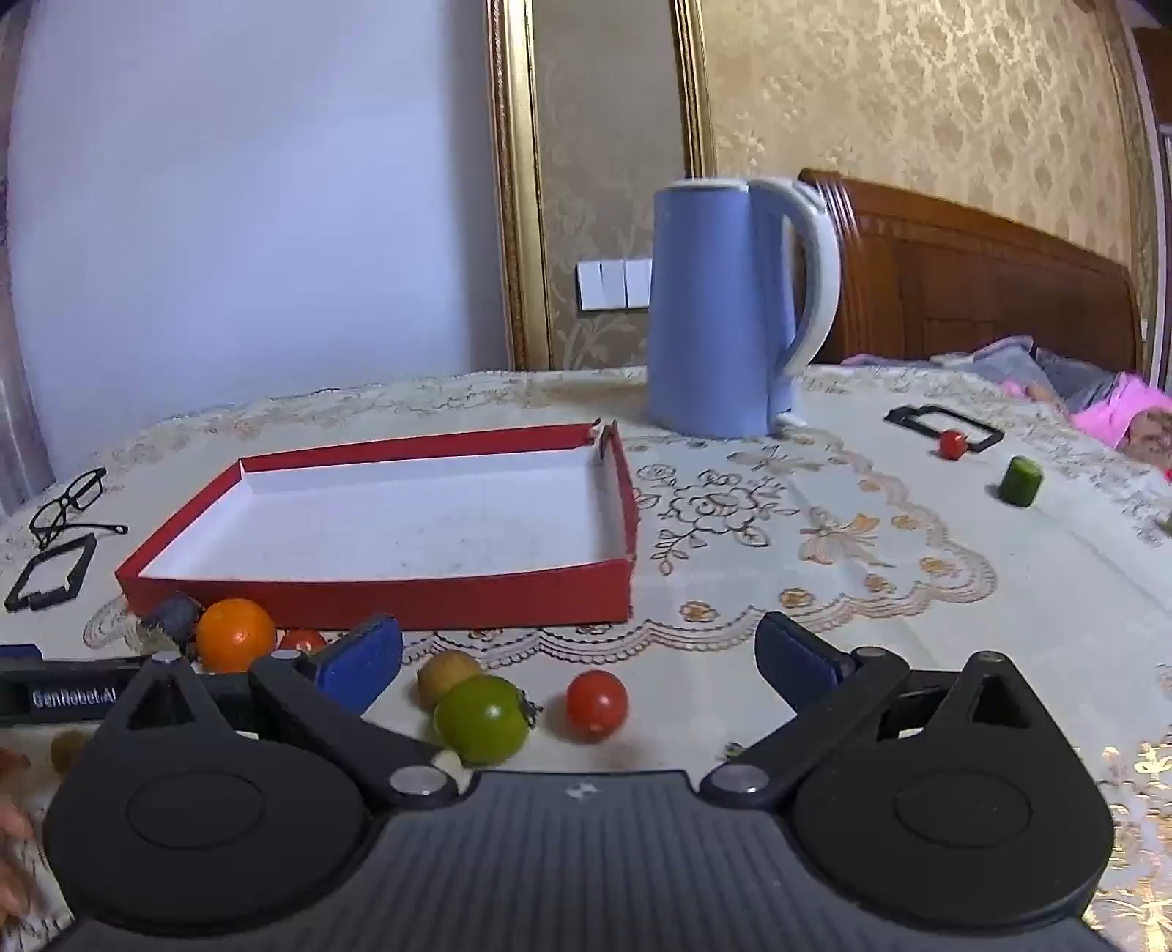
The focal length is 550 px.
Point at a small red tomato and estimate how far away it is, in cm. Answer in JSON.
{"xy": [595, 696], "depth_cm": 18.7}
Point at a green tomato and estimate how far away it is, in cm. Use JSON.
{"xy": [482, 718], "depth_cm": 17.4}
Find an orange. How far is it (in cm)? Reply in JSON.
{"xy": [234, 633], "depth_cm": 21.2}
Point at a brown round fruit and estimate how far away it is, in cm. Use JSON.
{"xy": [445, 669], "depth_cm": 20.4}
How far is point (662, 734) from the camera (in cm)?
19.2
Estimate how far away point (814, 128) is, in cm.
92.9
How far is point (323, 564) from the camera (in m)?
0.31
